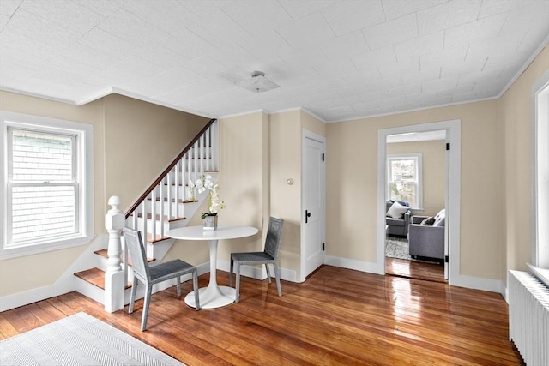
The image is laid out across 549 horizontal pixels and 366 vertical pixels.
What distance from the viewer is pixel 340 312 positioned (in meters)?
2.90

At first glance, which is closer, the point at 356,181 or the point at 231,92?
the point at 231,92

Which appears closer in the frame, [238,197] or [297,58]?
[297,58]

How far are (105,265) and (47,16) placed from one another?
294 centimetres

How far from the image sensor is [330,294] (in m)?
3.37

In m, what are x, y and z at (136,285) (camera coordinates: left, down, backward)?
(1.53, 1.13, -3.04)

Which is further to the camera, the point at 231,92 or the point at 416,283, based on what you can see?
the point at 416,283

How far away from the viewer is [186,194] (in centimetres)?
411

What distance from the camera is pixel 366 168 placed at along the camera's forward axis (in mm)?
4266

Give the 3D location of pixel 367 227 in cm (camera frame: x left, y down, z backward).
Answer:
(-145, 69, -425)

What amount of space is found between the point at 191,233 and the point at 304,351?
5.61ft

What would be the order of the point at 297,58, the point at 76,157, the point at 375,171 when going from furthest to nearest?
1. the point at 375,171
2. the point at 76,157
3. the point at 297,58

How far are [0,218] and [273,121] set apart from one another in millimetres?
3349

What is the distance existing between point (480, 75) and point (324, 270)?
10.4 ft

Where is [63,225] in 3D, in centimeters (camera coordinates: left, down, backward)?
(266, 53, -345)

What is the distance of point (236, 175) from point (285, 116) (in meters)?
1.13

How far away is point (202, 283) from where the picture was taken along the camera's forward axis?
3736 mm

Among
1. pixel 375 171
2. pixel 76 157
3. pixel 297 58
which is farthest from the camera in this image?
pixel 375 171

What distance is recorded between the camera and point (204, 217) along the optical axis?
10.9 feet

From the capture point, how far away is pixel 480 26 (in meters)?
1.78

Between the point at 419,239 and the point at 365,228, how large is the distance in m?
1.29

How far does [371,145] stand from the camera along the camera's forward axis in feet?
13.9

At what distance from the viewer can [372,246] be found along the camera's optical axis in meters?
4.20
